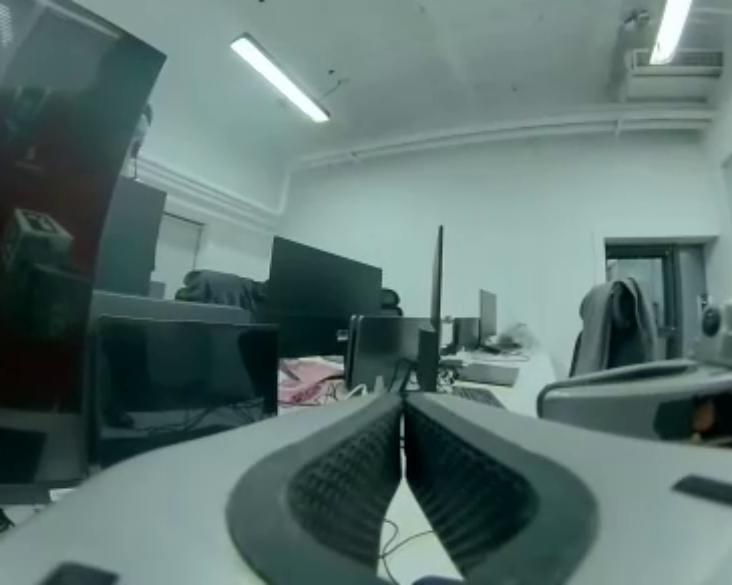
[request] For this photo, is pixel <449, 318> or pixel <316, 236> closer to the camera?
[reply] pixel <449, 318>
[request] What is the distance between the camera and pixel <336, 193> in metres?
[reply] 3.39 meters
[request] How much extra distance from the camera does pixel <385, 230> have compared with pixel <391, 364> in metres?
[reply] 2.05 meters
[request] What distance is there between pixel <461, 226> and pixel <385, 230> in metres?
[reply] 0.79 meters
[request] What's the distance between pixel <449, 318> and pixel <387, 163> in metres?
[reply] 1.98 meters
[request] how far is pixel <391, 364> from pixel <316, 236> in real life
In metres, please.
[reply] 2.67 meters
